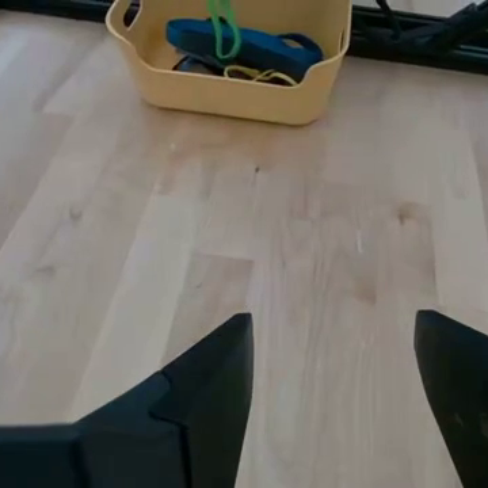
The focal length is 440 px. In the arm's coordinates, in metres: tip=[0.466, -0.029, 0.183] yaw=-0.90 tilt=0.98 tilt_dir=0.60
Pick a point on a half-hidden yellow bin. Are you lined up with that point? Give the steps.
Half-hidden yellow bin: pixel (193, 92)
Spot straight below the gripper: (277, 463)
Error right in the picture ≈ -0.084 m
Error up in the picture ≈ 0.291 m
Picture right, in the arm's axes = (cos(yaw), sin(yaw)) = (cos(-0.90), sin(-0.90)) = (0.622, -0.783)
Picture up, in the arm's axes = (-sin(yaw), cos(yaw)) = (0.783, 0.622)
Move = error right * picture right + error up * picture up = -0.084 * (0.622, -0.783) + 0.291 * (0.783, 0.622) = (0.176, 0.247) m
Target = tip + move = (0.466, -0.029) + (0.176, 0.247) = (0.642, 0.218) m
Length of the move = sqrt(0.176^2 + 0.247^2) = 0.303 m
Lined up (within 0.02 m)? 0.303 >= 0.02, so no
